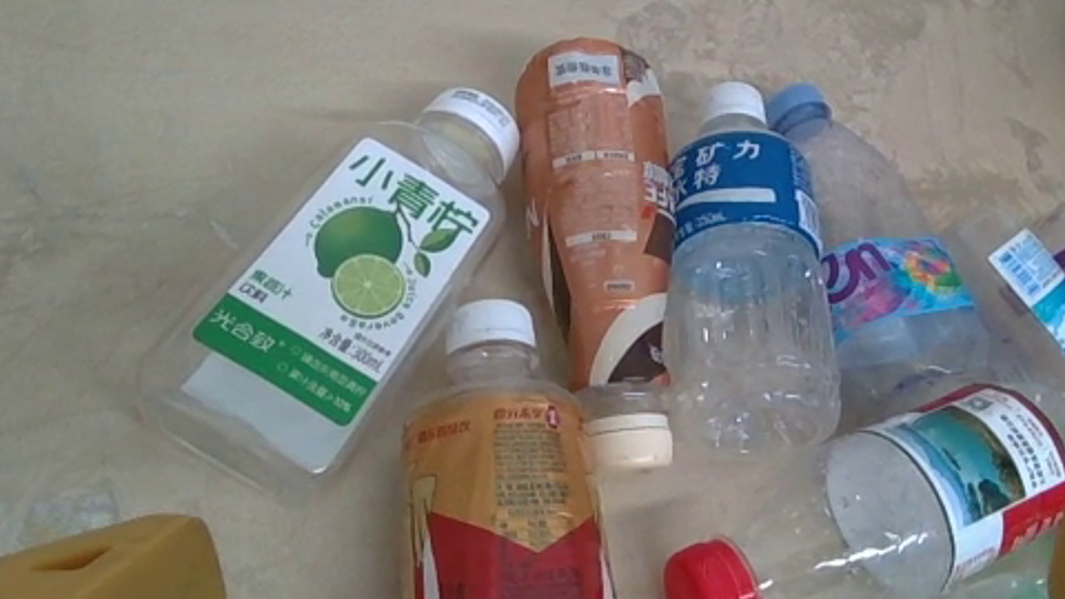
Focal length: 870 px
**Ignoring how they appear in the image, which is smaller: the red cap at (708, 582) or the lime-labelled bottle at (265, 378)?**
red cap

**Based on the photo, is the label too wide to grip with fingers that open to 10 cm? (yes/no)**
No.

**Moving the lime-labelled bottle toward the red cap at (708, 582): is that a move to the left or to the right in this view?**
right

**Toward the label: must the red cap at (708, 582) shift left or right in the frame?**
left

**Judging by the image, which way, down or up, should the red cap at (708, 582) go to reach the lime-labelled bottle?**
up

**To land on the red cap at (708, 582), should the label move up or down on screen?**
down

